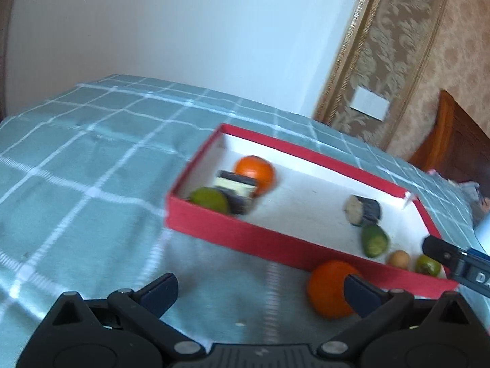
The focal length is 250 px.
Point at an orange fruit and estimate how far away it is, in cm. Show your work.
Pixel: (254, 167)
Opposite edges: (242, 157), (270, 187)
Span in pixels = √((270 - 242)² + (187 - 157)²) = 41 px
True span ≈ 4.1 cm
Distance = focal length · true span / span in pixels = 250 · 4.1 / 41 = 25.0 cm
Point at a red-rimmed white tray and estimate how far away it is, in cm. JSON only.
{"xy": [297, 225], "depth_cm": 25.1}
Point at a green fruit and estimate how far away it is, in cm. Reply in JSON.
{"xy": [376, 242], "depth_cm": 23.4}
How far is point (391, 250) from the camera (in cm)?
27.3
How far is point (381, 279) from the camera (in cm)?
20.4
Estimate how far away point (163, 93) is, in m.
0.466
